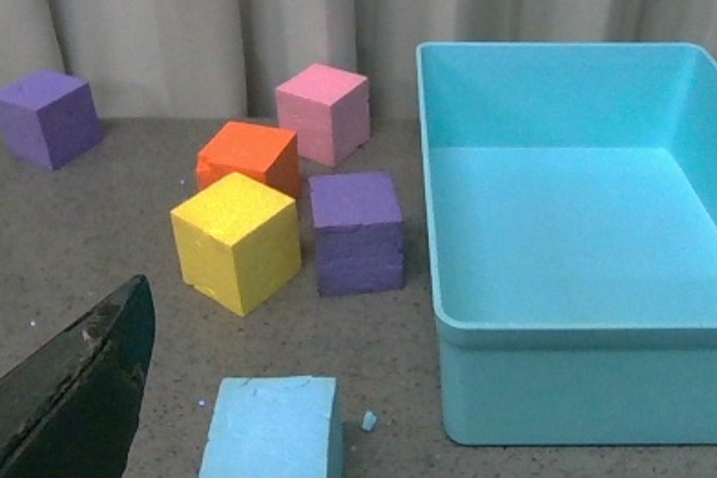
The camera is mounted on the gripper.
<question>Compared to 0.17 m, is the block at pixel (238, 232) wider?
(A) Yes
(B) No</question>
<answer>B</answer>
<question>How far from the camera would you say the block at pixel (238, 232) is?
(A) 0.090 m
(B) 0.264 m
(C) 0.154 m
(D) 0.451 m</question>
<answer>D</answer>
